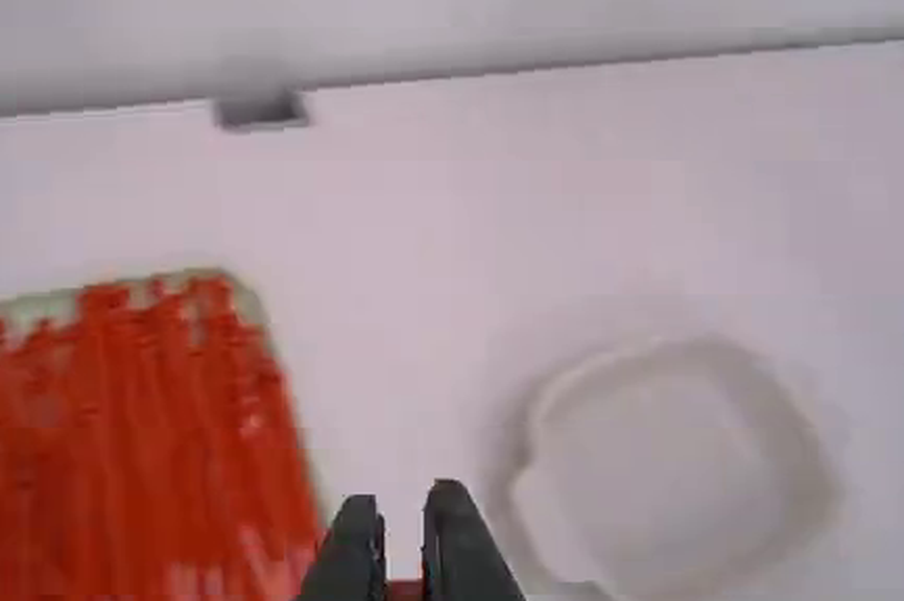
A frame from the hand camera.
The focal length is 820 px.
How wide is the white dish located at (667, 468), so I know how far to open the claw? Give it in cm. 14.5 cm
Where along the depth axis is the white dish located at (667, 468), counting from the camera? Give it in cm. 49.1 cm
